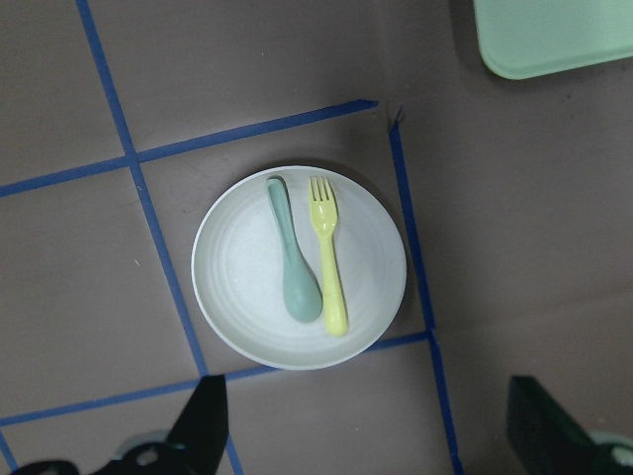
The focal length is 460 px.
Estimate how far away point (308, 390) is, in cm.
50.3
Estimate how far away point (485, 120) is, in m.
0.425
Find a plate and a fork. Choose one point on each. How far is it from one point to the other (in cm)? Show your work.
Plate: at (235, 256), depth ~ 45.9 cm
Fork: at (323, 215), depth ~ 43.6 cm
Offset in the image plane ~ 9.6 cm
Depth offset = 45.9 - 43.6 = 2.3 cm
Straight-line distance = sqrt(offset in the image plane**2 + depth offset**2) = sqrt(9.6**2 + 2.3**2) = 9.9 cm
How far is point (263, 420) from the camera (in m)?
0.513
